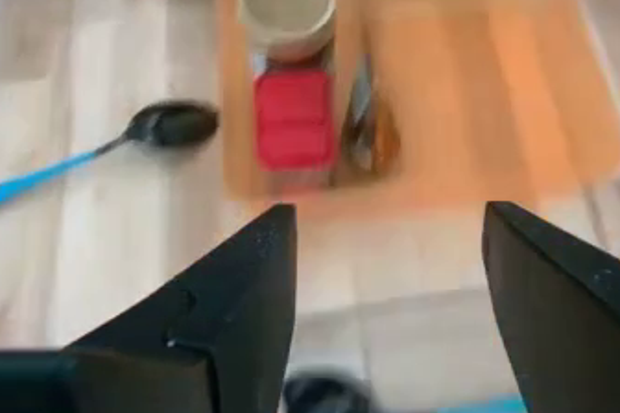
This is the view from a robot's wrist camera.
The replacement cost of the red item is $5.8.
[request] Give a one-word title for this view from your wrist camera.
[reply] Tabletop
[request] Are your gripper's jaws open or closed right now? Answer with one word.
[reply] Open
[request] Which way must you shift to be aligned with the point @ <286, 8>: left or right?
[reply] Left.
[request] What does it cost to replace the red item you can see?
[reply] Replacing the red item costs $5.8.
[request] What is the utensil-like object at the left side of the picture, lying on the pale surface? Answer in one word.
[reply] Spoon
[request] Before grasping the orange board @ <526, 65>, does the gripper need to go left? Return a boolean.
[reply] False
